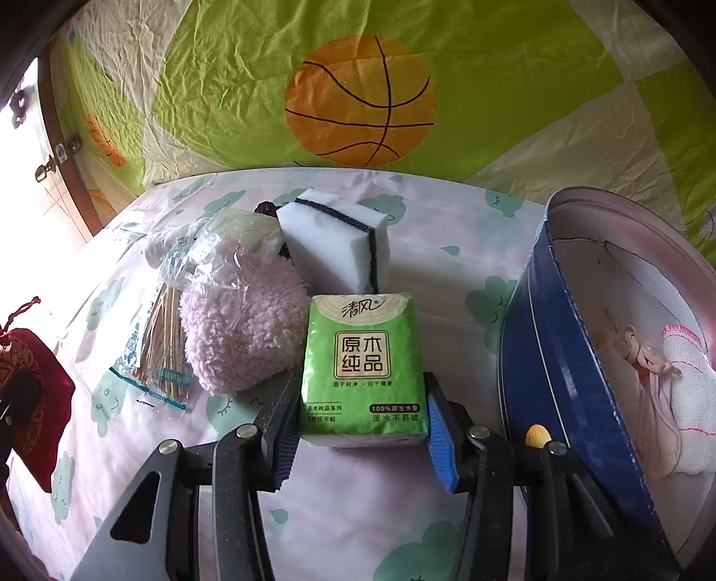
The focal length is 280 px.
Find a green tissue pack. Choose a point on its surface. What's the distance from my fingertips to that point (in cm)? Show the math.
Where the fingertips would meet: at (363, 383), depth ≈ 12.9 cm
Green tissue pack: at (364, 386), depth ≈ 10.0 cm
Forward = object depth - fingertip depth = 10.0 - 12.9 = -2.9 cm
Right of the fingertips ≈ 0.0 cm
Down from the fingertips ≈ -0.7 cm
Total distance = √(forward² + right² + down²) = √((-2.9)² + 0.0² + (-0.7)²) = 3.0 cm
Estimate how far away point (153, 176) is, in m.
0.367
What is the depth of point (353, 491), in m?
0.099
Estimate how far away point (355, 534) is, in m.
0.086
